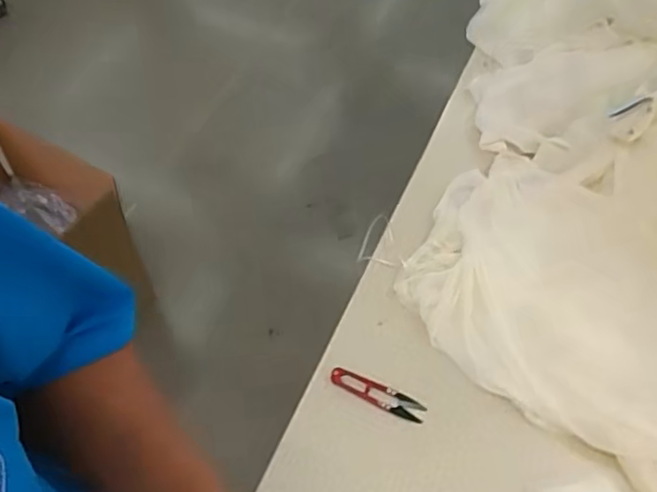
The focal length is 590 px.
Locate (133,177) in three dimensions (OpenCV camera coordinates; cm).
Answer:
(-61.3, -21.4, 186.1)

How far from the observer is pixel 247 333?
183.1 centimetres

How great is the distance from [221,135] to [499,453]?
1.36 meters

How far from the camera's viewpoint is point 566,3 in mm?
820

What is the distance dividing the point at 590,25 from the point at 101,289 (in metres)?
0.70

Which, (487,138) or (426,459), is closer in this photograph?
(426,459)

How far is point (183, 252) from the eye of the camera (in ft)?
6.00

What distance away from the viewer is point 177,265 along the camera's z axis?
6.051 ft

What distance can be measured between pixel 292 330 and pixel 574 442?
1.27 meters

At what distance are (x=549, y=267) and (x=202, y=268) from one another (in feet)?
4.37

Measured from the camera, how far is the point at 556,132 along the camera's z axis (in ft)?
2.46

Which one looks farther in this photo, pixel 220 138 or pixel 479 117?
pixel 220 138

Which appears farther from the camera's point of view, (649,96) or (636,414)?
(649,96)

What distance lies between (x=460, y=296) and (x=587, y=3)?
44.2 centimetres

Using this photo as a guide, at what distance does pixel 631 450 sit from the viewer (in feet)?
1.83

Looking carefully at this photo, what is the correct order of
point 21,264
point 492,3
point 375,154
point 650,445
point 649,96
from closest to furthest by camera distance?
point 21,264, point 650,445, point 649,96, point 492,3, point 375,154

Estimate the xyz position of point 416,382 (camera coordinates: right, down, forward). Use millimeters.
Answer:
(91, 142, 613)

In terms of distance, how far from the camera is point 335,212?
1.66 m

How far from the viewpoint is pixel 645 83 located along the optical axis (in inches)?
26.05

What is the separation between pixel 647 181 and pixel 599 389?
0.23m

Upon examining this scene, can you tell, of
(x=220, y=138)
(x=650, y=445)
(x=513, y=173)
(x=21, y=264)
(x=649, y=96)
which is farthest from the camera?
(x=220, y=138)

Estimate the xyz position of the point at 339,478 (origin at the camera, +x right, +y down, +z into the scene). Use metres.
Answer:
(0.011, 0.223, 0.569)

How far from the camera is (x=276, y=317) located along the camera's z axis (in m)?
1.80
